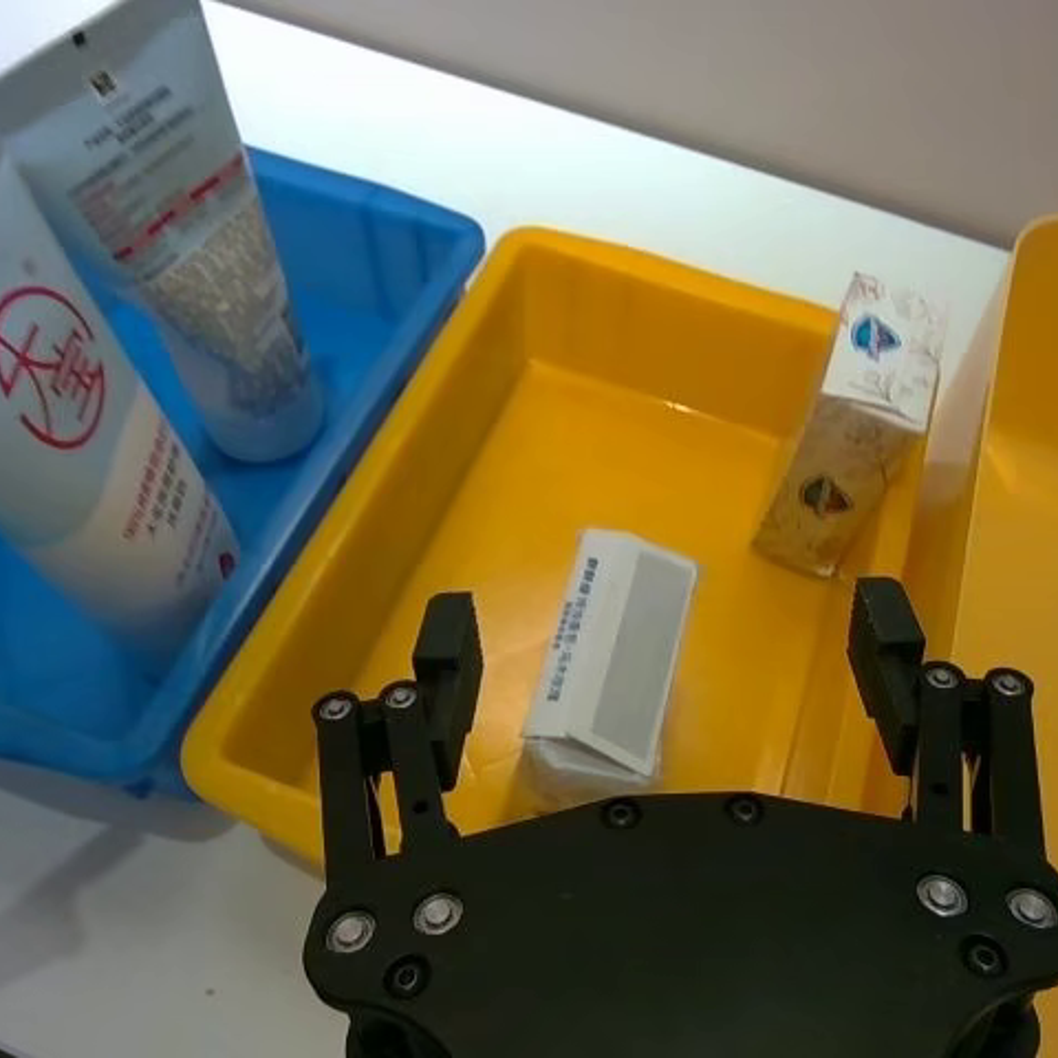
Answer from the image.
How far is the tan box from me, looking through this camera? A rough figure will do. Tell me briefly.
Around 29 centimeters.

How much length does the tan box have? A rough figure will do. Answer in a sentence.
I'd put the tan box at 11 centimeters.

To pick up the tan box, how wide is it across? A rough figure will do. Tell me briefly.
About 3 centimeters across.

